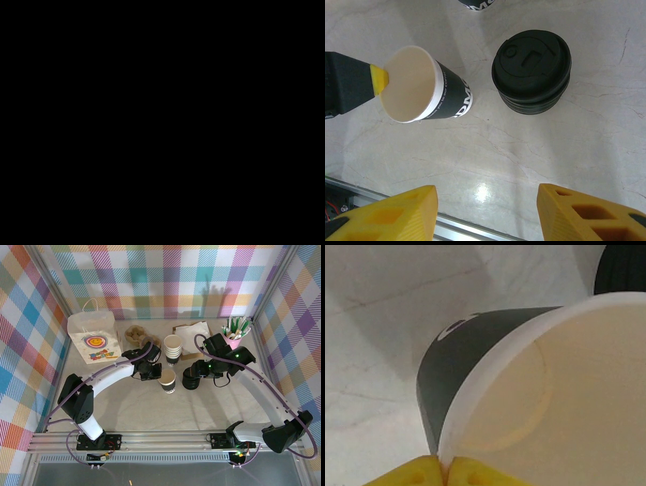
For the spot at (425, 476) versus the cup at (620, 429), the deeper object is the cup at (620, 429).
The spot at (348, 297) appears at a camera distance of 16.9 cm.
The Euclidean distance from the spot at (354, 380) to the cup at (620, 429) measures 10.9 cm.
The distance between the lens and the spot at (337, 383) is 17.8 cm.
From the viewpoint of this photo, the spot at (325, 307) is 16.6 cm away.
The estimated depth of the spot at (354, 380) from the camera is 18.2 cm.
